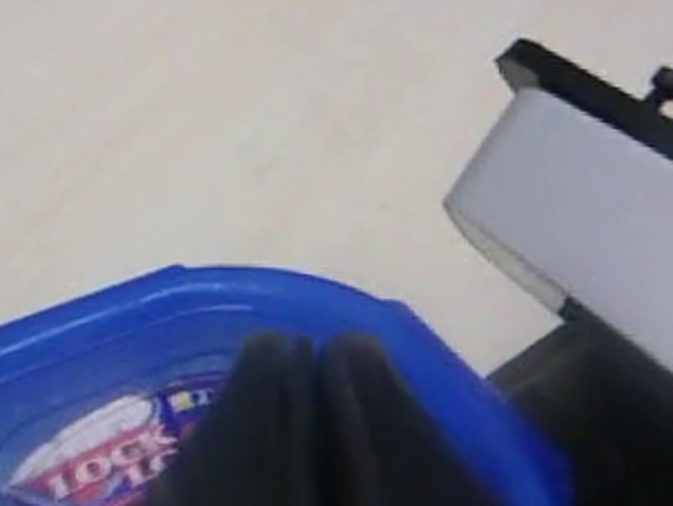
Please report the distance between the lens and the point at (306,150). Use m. 0.44 m
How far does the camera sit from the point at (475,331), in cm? 37 cm
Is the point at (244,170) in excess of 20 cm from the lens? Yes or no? yes
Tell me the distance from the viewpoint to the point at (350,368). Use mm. 108 mm
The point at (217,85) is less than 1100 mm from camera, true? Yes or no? yes
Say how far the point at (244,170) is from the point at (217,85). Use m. 0.06 m
